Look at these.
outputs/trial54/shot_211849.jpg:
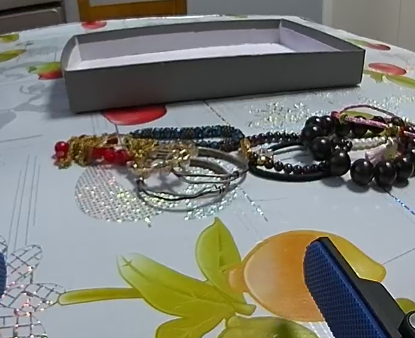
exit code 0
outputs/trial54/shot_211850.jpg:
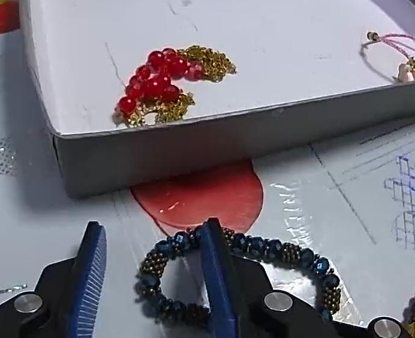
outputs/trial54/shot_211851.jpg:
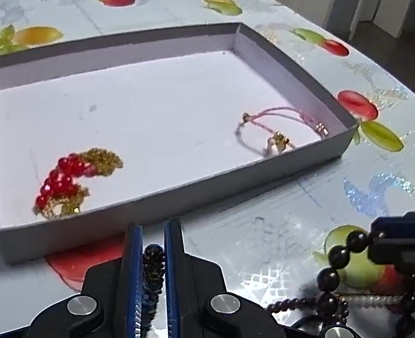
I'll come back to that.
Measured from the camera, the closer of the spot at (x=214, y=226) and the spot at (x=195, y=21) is the spot at (x=214, y=226).
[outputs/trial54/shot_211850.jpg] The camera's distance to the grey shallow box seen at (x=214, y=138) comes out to one hundred thirty-three millimetres.
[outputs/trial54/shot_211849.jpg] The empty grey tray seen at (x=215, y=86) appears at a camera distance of three hundred nine millimetres.
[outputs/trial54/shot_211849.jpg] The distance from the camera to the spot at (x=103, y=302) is one hundred twenty-nine millimetres.
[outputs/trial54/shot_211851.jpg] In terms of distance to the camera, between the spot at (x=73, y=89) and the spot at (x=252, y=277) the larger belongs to the spot at (x=73, y=89).
